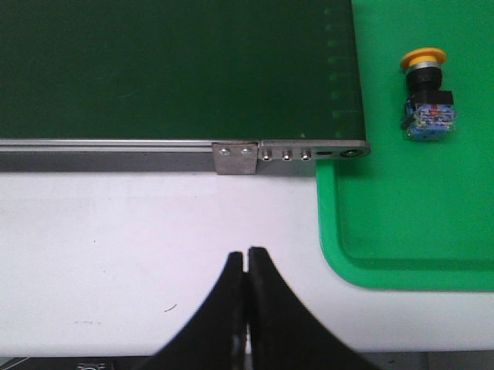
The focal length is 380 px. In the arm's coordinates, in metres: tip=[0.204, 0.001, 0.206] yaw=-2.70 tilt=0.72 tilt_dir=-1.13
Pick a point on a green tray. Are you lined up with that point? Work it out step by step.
Green tray: at (407, 210)
Spot straight below the gripper: (254, 304)
Offset right in the image ≈ 0.131 m
Offset up in the image ≈ 0.074 m
Image right, in the arm's axes = (cos(yaw), sin(yaw)) = (cos(-2.70), sin(-2.70)) = (-0.904, -0.427)
Image up, in the arm's axes = (-sin(yaw), cos(yaw)) = (0.427, -0.904)
Move = offset right × image right + offset up × image up = 0.131 × (-0.904, -0.427) + 0.074 × (0.427, -0.904) = (-0.087, -0.123) m
Target = tip + move = (0.204, 0.001) + (-0.087, -0.123) = (0.117, -0.122) m
Distance to move = √((-0.087)² + (-0.123)²) = 0.151 m
Lined up (within 0.02 m)? 0.151 ≥ 0.02, so no
